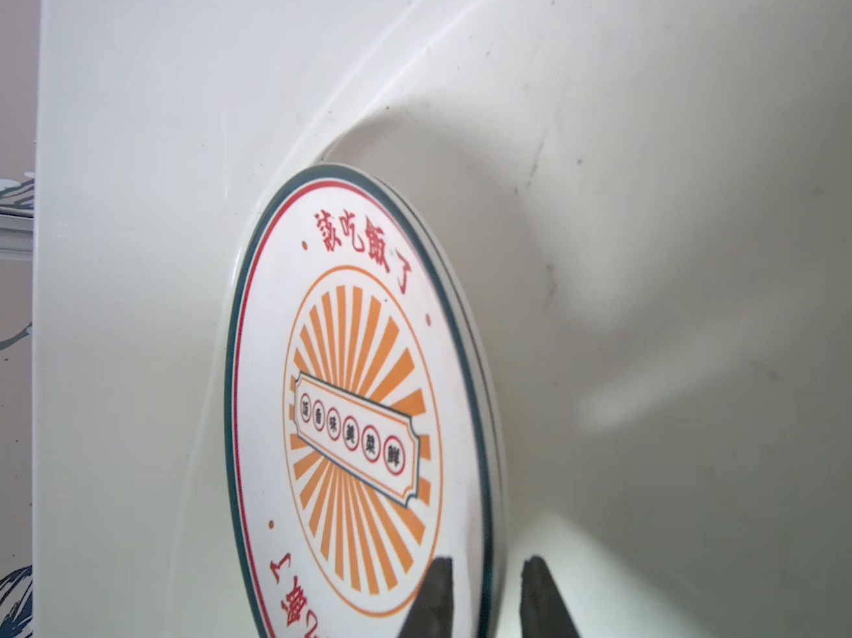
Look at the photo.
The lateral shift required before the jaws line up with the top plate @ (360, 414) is 1.6 inches left.
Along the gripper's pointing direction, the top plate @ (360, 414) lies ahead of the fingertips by 2.3 inches.
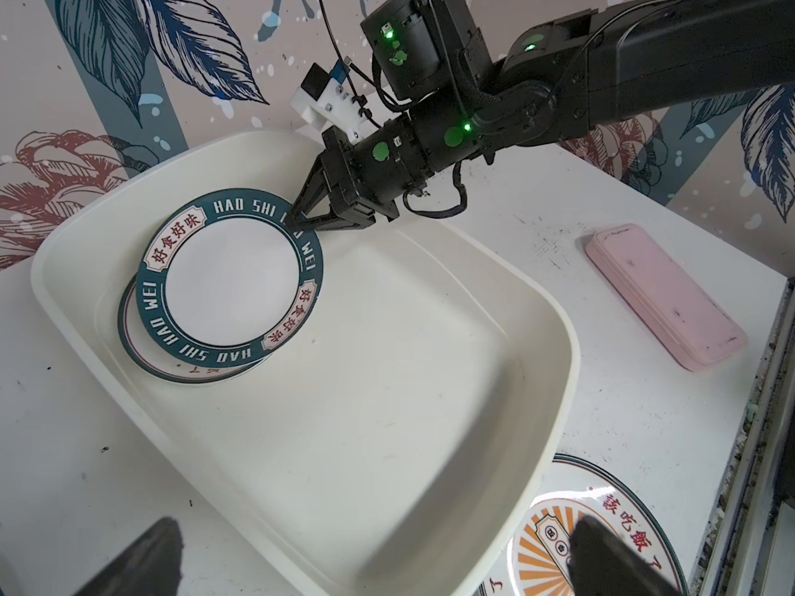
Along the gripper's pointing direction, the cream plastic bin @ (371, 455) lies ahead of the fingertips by 8.4 inches.
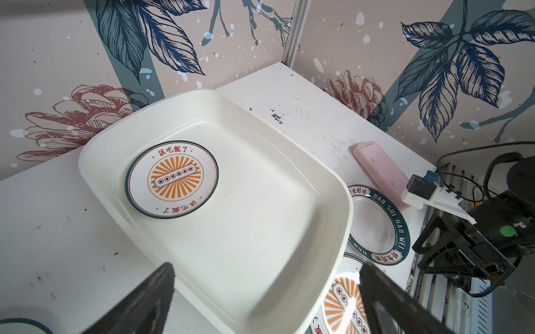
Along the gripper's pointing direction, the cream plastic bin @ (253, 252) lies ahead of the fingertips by 7.6 inches.
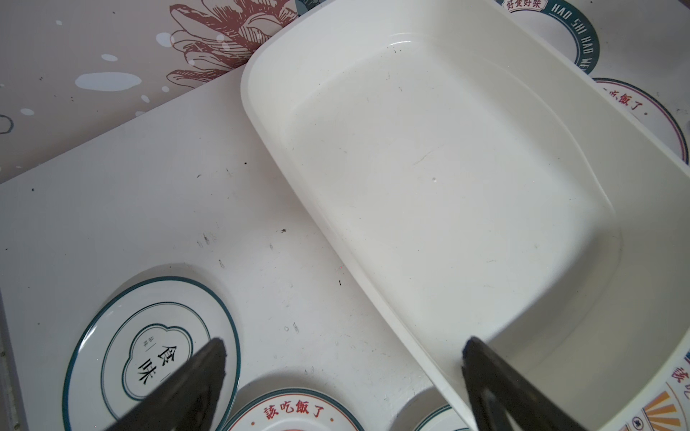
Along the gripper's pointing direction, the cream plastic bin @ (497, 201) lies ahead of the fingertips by 9.0 inches.
